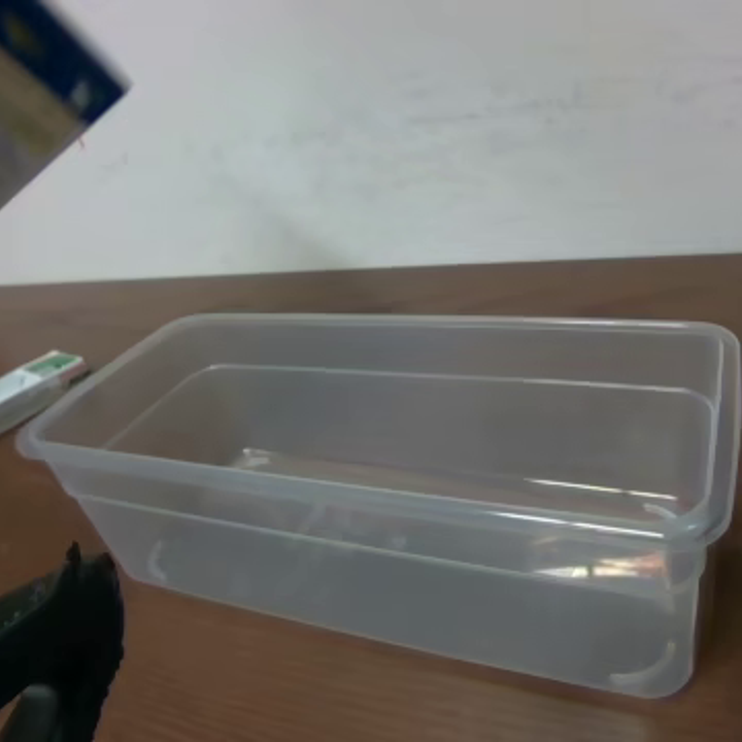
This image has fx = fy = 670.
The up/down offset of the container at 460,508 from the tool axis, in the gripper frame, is 0.061 m down.
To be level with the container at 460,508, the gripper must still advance 0.108 m.
